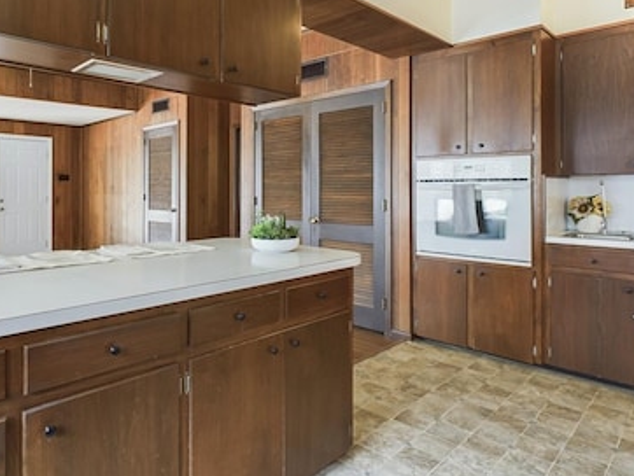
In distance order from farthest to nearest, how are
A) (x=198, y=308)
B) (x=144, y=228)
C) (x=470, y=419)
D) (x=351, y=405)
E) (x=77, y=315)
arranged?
(x=144, y=228)
(x=470, y=419)
(x=351, y=405)
(x=198, y=308)
(x=77, y=315)

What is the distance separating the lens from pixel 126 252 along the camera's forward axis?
2.05m

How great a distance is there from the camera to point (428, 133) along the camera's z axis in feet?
12.6

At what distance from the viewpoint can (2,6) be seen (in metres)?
1.20

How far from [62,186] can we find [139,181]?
1.91 metres

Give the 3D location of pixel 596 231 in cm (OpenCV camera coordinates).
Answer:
(195, -10, 378)

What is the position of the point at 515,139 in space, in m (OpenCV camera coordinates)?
(1.38, -0.75, 3.54)

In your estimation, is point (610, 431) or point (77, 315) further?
point (610, 431)

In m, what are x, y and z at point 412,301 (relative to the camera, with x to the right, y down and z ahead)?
(0.74, 0.49, 4.14)

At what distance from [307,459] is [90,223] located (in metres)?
5.66

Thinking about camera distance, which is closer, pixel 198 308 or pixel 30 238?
pixel 198 308

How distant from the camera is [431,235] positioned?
13.0 feet

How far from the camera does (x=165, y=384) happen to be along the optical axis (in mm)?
1482

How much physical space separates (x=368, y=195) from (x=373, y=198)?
0.06 m

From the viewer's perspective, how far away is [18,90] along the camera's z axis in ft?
13.7

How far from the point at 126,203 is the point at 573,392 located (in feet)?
15.9

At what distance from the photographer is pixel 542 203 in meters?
3.56

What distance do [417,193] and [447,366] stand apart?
131 cm

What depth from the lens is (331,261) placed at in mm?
2128

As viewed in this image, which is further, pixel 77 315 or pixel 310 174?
pixel 310 174

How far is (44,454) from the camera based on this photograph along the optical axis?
1188 mm

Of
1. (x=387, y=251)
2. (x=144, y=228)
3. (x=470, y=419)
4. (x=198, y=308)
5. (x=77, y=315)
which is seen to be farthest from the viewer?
(x=144, y=228)

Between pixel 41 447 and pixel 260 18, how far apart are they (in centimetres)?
190
